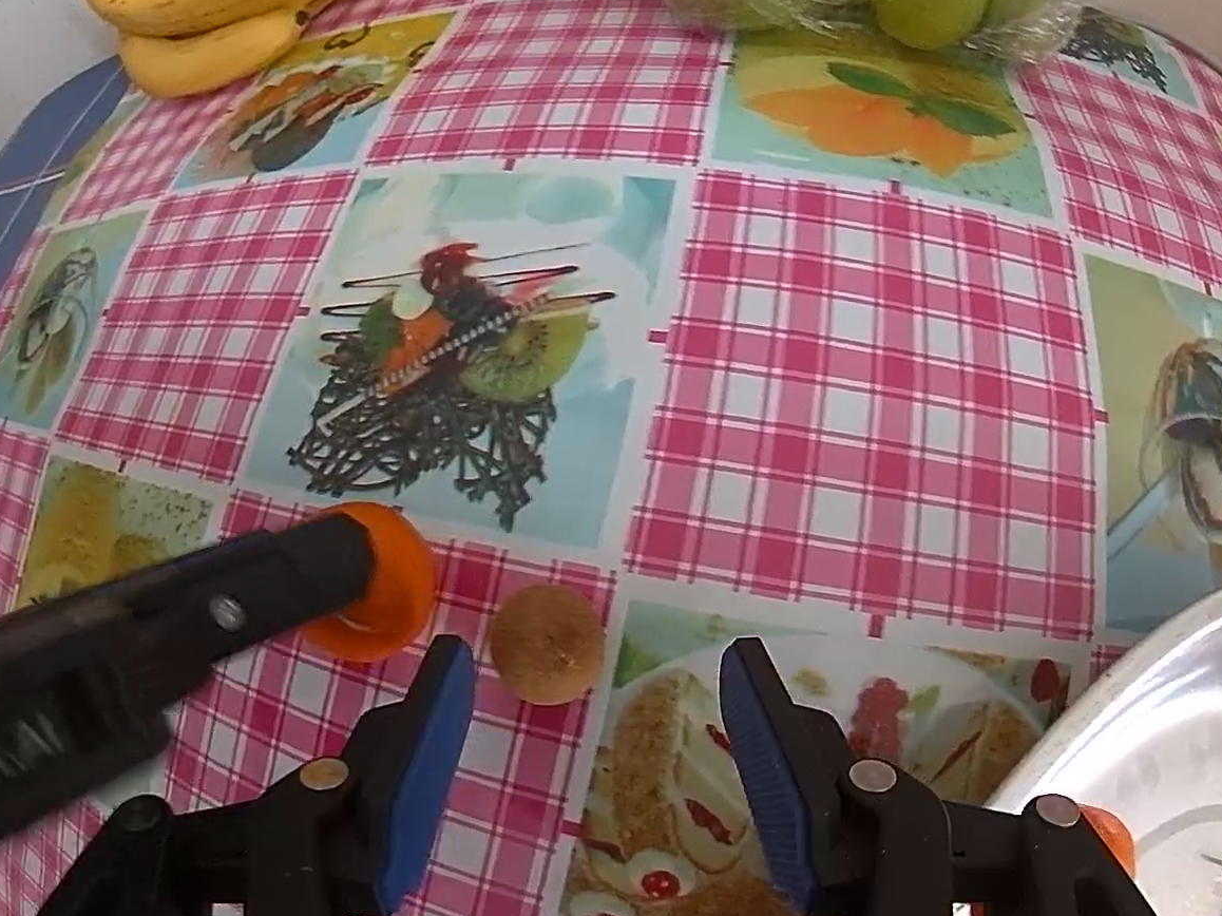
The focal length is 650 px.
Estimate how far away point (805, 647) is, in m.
0.139
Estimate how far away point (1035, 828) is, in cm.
6.2
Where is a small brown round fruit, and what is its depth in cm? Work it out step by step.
Pixel: (548, 645)
Endpoints: (485, 644), (605, 644)
Size in the image = 605 - 485 = 120 px
Actual size ≈ 2.5 cm
Distance from the camera = focal length * actual size / size in the image = 650 * 2.5 / 120 = 13.5 cm
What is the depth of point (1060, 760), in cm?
9.1
